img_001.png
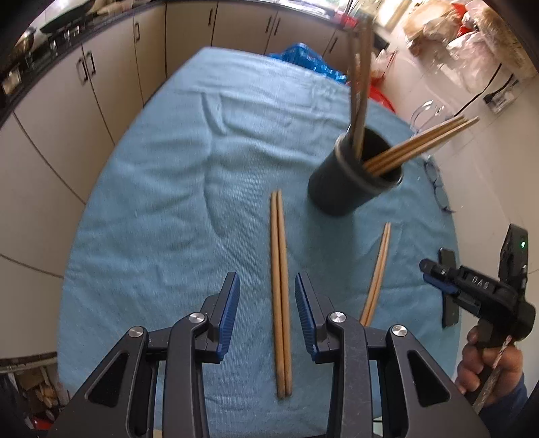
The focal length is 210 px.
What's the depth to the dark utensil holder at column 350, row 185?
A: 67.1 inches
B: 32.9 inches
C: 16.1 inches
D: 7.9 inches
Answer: D
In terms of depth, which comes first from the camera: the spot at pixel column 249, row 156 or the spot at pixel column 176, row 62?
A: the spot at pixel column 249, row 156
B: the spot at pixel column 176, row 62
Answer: A
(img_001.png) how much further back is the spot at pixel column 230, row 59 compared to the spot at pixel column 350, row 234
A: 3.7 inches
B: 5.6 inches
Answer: A
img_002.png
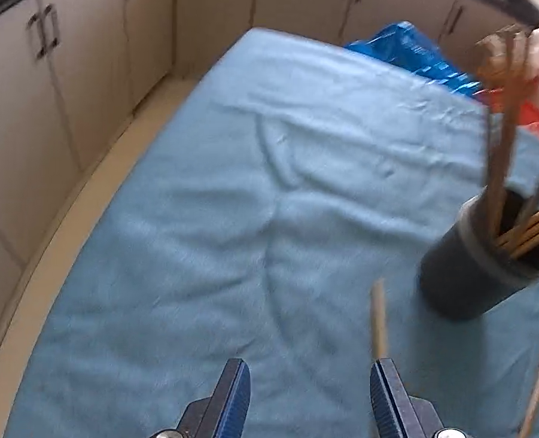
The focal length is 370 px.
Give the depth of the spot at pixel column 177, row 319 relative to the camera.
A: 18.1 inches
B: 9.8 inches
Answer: B
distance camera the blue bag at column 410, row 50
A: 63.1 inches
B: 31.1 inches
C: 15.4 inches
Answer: B
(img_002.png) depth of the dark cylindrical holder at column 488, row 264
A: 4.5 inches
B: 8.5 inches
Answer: B
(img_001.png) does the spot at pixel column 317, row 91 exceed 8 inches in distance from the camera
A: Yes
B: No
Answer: A
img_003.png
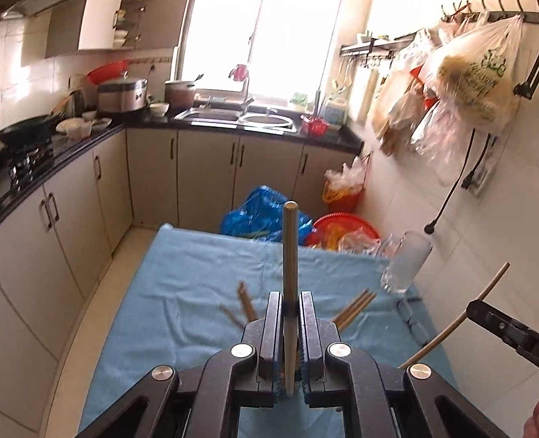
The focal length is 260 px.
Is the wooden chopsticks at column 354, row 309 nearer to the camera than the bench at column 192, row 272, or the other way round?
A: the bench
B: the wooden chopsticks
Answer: B
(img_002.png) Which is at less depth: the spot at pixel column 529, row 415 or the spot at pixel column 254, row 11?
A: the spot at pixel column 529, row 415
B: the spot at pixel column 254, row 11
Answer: A
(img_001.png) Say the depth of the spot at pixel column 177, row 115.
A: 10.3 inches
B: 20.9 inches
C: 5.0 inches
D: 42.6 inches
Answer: A
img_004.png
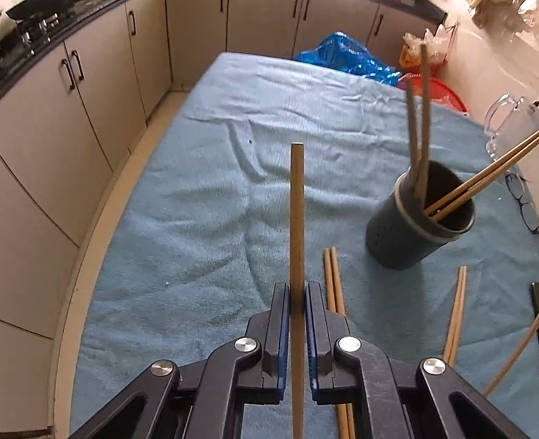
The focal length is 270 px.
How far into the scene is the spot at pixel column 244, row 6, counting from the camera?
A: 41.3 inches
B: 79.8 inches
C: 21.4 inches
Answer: A
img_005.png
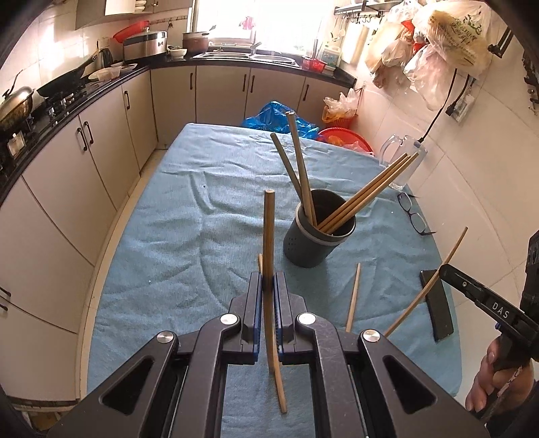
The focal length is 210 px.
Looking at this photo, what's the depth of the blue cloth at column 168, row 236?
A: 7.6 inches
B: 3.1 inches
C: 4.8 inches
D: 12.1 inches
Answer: D
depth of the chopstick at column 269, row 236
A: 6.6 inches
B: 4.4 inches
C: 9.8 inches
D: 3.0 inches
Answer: B
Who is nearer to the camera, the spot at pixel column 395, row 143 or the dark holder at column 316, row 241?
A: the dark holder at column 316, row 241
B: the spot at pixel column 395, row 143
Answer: A
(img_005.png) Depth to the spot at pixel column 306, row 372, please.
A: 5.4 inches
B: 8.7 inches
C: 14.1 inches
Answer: B
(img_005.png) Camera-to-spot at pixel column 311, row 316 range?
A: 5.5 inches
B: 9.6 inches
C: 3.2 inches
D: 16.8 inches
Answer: C
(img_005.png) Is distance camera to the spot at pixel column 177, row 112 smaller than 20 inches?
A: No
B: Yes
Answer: A
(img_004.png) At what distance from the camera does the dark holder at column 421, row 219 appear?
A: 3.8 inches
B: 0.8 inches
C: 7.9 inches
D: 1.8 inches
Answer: C
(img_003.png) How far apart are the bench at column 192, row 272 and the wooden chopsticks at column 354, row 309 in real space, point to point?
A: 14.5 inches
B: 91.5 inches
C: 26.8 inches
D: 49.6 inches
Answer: A
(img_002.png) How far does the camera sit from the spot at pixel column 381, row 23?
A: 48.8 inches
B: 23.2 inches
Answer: A
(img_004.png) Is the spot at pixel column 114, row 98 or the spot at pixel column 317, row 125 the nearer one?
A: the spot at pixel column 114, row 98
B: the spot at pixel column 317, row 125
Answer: B
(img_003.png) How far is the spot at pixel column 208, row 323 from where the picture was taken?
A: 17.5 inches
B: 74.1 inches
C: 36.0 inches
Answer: A
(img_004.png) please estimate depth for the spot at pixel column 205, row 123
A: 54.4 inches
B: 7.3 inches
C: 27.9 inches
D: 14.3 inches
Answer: D
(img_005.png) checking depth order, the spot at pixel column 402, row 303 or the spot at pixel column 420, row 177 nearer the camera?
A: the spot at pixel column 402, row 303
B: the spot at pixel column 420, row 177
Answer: A
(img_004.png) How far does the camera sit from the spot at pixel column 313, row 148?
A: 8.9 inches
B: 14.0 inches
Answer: B
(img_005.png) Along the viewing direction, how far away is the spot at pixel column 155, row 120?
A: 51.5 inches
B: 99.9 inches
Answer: A
